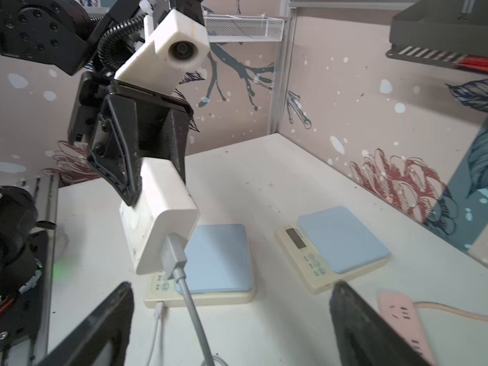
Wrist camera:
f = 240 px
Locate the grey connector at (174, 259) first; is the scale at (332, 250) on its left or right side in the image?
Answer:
Right
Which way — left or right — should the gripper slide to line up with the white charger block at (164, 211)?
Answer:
Left
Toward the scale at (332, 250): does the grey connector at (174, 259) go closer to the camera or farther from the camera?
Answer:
Farther
